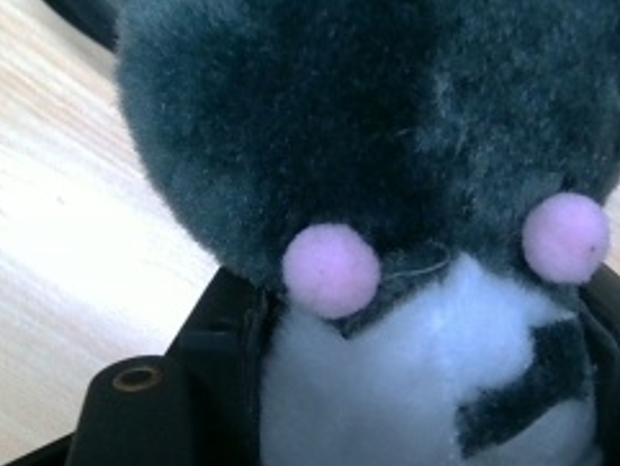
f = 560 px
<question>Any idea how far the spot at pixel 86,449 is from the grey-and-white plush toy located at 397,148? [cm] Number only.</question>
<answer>4.8</answer>
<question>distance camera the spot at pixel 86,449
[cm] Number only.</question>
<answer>6.0</answer>
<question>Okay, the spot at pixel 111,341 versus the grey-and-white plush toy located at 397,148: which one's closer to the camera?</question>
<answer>grey-and-white plush toy located at 397,148</answer>
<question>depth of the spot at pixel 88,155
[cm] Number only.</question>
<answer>29.4</answer>
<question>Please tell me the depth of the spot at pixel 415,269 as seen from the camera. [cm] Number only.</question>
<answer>7.1</answer>
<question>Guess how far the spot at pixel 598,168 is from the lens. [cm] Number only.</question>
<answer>7.2</answer>
